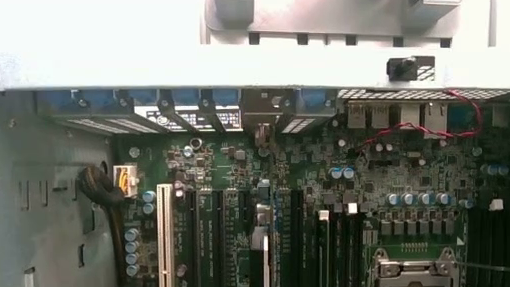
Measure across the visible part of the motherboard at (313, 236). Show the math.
Actual size ≈ 27.6 cm
Edge pixels: (125, 235), (471, 238)
Apparent size = √((471 − 125)² + (238 − 235)²) = 346 px
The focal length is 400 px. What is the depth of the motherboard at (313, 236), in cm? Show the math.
Depth = focal length × actual size / apparent size = 400 × 27.6 / 346 = 31.9 cm
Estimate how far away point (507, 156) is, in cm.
31.4
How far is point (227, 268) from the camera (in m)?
0.314
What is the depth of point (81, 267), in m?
0.250
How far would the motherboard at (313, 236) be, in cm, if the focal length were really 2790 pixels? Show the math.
Depth = focal length × actual size / apparent size = 2790 × 27.6 / 346 = 222.6 cm
